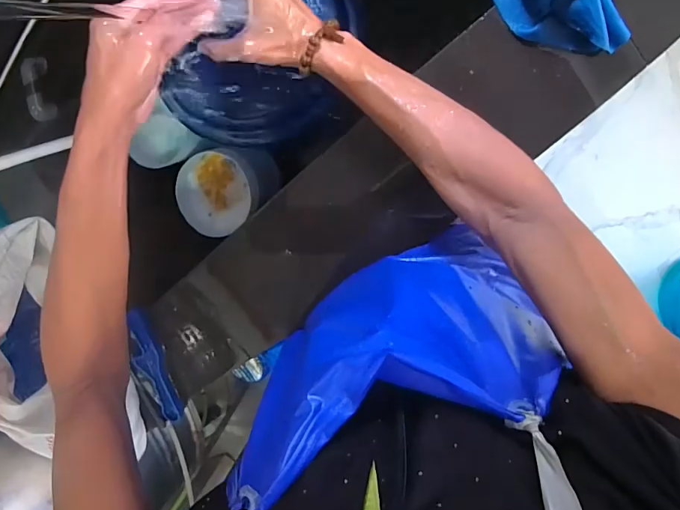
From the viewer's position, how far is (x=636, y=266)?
4.140 ft

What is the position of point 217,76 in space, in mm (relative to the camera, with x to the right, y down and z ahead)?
(-113, -169, 402)

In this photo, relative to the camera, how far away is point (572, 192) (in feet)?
4.164

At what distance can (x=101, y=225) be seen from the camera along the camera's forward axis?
319 mm

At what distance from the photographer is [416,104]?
0.357 metres

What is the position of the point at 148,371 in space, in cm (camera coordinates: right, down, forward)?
(-28.8, 18.2, 64.7)

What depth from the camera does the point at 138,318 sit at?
62.3cm

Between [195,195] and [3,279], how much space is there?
388 mm

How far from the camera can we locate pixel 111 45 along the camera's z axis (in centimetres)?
27.3

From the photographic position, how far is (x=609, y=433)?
17.0 cm

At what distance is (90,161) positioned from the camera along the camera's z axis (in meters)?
0.295

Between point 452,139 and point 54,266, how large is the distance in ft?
1.080

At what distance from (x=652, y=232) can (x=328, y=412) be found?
4.564 feet

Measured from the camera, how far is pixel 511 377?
238 millimetres

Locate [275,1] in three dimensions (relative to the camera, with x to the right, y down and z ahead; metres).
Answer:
(-0.052, -0.224, 0.361)

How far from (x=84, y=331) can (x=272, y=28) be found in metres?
0.307
